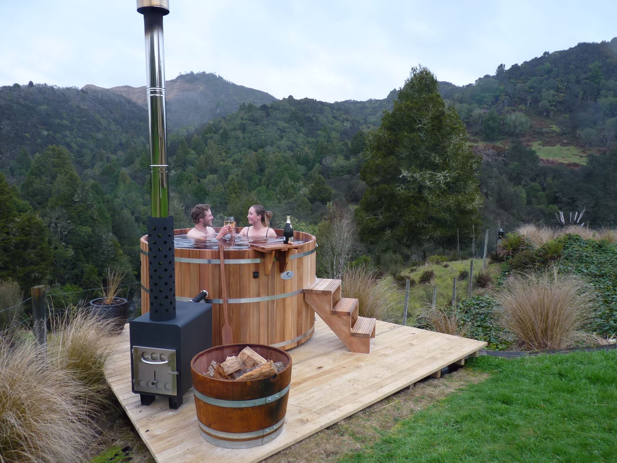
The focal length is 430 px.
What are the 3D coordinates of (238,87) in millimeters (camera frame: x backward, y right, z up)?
(-60469, -9848, 20320)

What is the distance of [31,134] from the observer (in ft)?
97.6

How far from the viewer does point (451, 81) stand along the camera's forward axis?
52031 mm

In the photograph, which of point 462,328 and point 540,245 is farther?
point 540,245

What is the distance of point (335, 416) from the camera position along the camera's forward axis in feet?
9.75

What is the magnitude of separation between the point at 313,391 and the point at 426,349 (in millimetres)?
1500

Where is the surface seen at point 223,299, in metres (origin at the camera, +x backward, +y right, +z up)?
(-3.64, -0.72, -0.58)

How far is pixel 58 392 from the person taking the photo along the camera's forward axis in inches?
109

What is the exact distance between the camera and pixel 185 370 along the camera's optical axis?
9.87 ft

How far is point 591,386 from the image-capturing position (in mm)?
3424

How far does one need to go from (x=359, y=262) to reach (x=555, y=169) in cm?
2555

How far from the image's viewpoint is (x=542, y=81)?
44.5 meters

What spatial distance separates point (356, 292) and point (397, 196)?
1379 centimetres

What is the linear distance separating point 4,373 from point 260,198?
25591 millimetres

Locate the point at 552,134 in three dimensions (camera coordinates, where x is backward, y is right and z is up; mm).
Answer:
(-38906, 22116, 8745)

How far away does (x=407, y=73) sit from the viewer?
2033 cm

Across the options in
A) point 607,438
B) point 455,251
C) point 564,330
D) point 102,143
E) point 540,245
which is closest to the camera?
point 607,438

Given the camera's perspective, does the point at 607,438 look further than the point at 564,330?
No

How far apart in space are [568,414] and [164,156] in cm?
329

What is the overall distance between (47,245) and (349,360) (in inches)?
876

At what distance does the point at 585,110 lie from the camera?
39.8 meters

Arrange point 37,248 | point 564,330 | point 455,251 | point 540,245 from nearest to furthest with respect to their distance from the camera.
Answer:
point 564,330, point 540,245, point 455,251, point 37,248

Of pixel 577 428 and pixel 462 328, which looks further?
pixel 462 328
